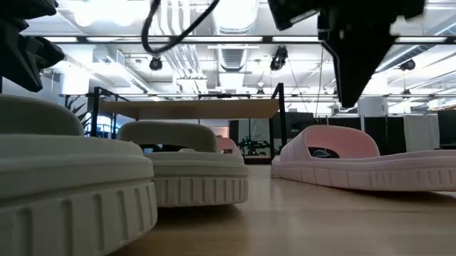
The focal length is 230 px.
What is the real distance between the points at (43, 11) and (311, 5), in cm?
34.3
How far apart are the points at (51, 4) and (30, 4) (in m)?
0.022
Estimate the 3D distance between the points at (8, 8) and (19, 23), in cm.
2.2
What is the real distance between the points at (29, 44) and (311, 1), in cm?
35.0
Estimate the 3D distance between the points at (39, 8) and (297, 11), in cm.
33.0
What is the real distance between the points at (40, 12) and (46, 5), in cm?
1.8
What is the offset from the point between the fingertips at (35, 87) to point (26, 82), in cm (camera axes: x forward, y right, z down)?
-0.7, -0.5, -0.4
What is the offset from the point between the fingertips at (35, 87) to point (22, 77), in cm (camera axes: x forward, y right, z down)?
-0.9, -0.8, -1.0
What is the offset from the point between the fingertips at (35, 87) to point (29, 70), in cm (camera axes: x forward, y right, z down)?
-0.3, -0.4, -2.0
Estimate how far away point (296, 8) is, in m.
0.227
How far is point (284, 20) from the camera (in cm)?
23.3
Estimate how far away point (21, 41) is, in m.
0.299
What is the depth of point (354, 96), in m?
0.236
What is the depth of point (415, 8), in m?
0.145
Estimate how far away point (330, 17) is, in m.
0.164
